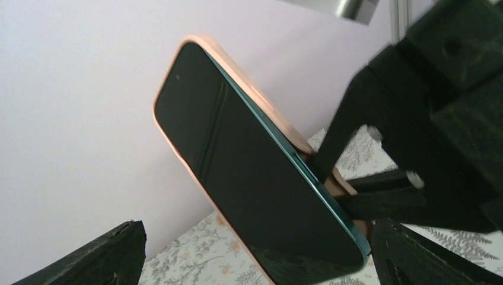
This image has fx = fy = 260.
> What's the horizontal offset of the phone at pixel 236,143 from the tool tip in this view? Measure in cm.
left: 1.1
> Would the phone at pixel 236,143 remain out ahead of the end effector after it moves 3 cm forward?
yep
